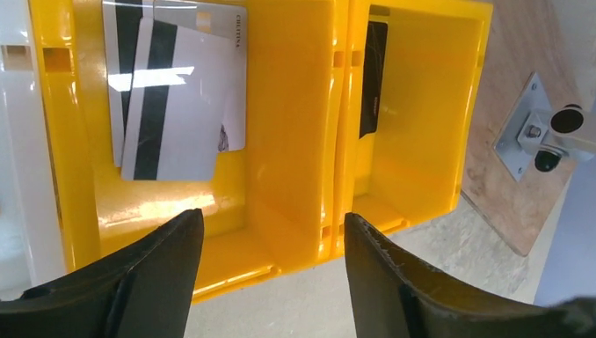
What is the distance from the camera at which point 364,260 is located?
0.108 m

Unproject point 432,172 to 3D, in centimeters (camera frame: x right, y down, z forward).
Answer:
(9.8, 0.3, 27.6)

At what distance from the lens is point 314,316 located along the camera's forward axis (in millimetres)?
345

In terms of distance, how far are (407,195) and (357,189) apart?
4.3 cm

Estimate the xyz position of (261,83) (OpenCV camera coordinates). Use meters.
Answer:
(-0.021, -0.050, 0.217)

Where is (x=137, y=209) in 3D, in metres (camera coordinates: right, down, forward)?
(-0.092, 0.023, 0.216)

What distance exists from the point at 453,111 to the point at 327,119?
0.119m

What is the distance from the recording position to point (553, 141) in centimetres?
40.8

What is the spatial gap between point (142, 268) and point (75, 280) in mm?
14

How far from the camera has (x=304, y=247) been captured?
0.688ft

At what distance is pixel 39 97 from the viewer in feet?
0.357

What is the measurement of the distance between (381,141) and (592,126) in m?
0.225

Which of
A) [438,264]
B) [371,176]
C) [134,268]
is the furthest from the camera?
[438,264]

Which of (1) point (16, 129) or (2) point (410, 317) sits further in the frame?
(1) point (16, 129)

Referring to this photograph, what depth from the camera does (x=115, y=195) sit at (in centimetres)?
20.5

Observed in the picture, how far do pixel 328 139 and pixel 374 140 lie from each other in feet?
0.458

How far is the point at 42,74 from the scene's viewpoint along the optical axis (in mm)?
107

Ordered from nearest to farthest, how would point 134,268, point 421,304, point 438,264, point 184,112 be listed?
1. point 421,304
2. point 134,268
3. point 184,112
4. point 438,264

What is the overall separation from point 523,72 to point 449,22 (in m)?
0.224

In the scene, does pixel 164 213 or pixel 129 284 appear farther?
pixel 164 213

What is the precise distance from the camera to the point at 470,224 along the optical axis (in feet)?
1.551

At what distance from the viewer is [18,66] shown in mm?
104
